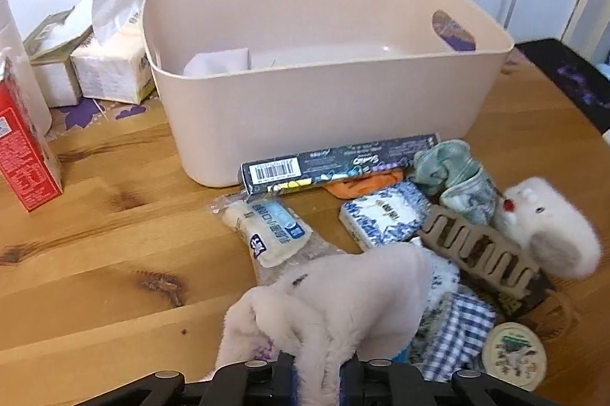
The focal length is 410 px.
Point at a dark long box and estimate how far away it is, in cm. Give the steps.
Pixel: (340, 163)
Edge pixels: (336, 147), (343, 180)
Span in the image = sqrt((343 - 336)**2 + (180 - 147)**2) = 34 px
Actual span ~ 2.4 cm
Distance = focal length * actual span / span in the image = 410 * 2.4 / 34 = 28.9 cm
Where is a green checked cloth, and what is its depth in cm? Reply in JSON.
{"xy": [455, 174], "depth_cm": 27.3}
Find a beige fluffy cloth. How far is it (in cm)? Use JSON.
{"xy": [340, 305], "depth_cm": 12.2}
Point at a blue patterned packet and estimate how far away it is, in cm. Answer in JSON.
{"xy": [384, 215], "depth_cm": 28.6}
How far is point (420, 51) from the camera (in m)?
0.406
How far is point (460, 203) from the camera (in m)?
0.267
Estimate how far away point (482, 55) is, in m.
0.261
